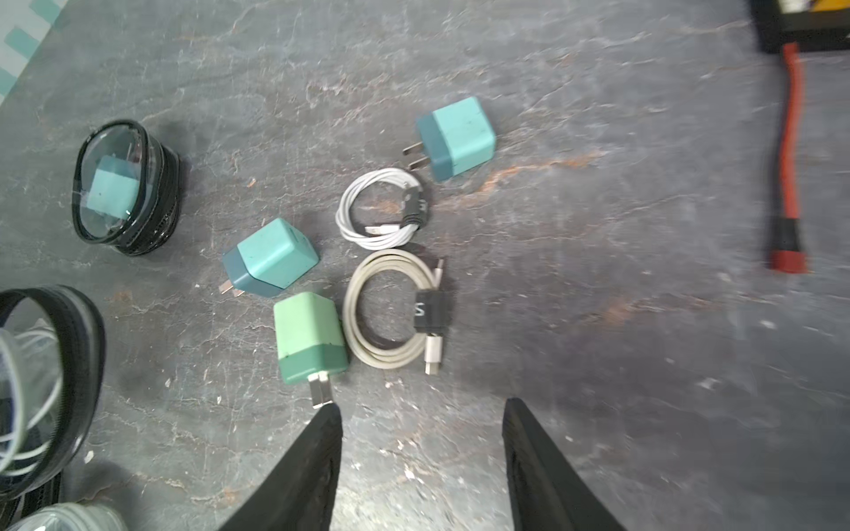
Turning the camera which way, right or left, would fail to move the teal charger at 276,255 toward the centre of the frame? right
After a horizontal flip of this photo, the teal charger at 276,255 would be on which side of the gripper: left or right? right
